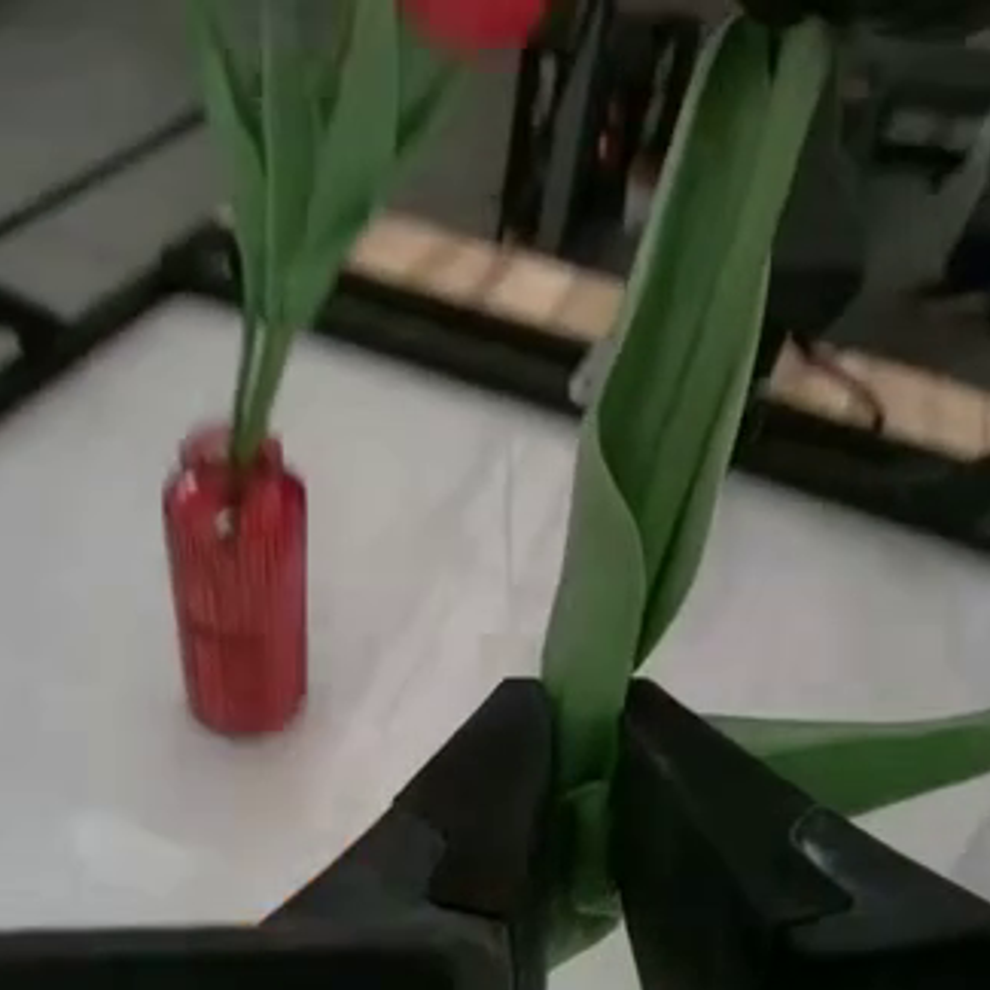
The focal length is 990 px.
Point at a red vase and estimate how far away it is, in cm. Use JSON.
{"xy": [239, 516], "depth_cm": 34.5}
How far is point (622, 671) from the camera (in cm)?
10.0
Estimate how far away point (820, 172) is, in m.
0.493
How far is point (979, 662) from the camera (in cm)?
50.6
